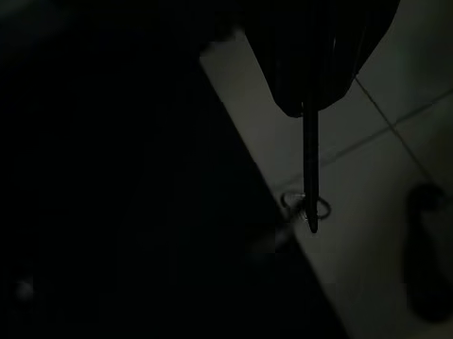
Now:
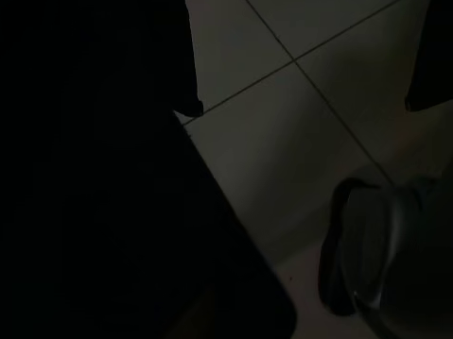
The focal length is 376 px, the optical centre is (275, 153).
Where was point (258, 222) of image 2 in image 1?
[358, 296]
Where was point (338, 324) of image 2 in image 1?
out of view
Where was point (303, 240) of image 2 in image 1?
[405, 323]
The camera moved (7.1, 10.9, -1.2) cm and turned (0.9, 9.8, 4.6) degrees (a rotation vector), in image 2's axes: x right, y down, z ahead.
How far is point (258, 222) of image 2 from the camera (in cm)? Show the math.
In image 1: (358, 296)
Lens distortion: small
Without the rotation = (358, 296) rotated by (-0.9, -9.8, -4.6) degrees = (304, 295)
Parallax in y = 295 - 222 = 73 px
Pixels from centre = 295 - 153 = 142 px
Depth = (focal length · move down - pixels from centre · move ahead) / parallax = (376 · 10.9 - 142 · (-1.2)) / 73 = (4098.4 - (-170.4)) / 73 = 4268.8 / 73 = 58.5 cm
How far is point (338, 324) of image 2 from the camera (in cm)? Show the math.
In image 1: out of view, so can't triangulate
Depth by eye ≈ 53.1 cm
